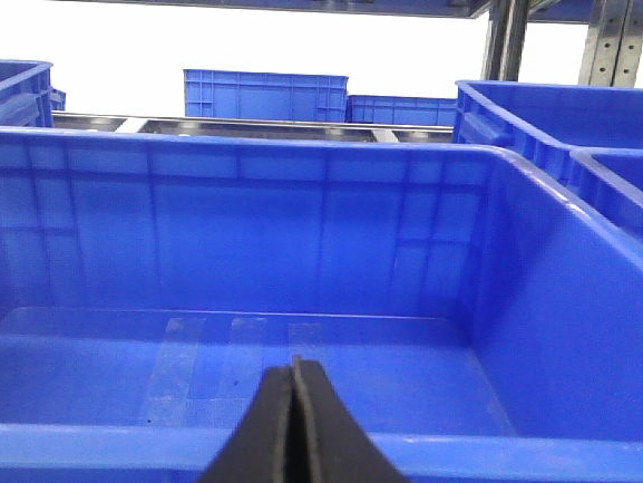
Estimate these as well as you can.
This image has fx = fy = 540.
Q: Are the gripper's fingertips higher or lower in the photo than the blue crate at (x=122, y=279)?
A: Lower.
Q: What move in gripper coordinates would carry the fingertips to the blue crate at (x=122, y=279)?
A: 13.3 centimetres to the left, 10.2 centimetres down, 31.1 centimetres forward.
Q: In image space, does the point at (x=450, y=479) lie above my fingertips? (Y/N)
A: N.
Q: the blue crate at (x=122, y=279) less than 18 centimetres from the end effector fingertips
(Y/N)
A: N.
